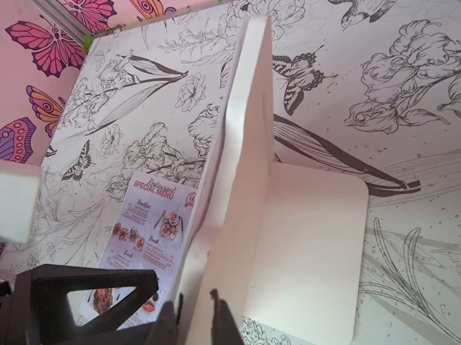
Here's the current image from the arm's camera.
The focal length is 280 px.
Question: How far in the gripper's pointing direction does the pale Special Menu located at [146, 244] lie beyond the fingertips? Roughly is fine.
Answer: 23 cm

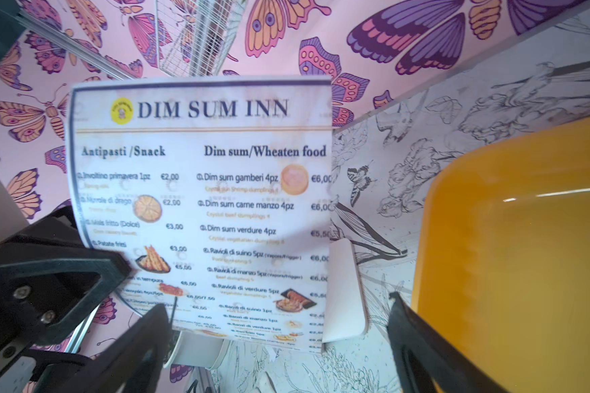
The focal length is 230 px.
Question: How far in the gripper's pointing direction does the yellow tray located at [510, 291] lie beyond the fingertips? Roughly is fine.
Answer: 9 cm

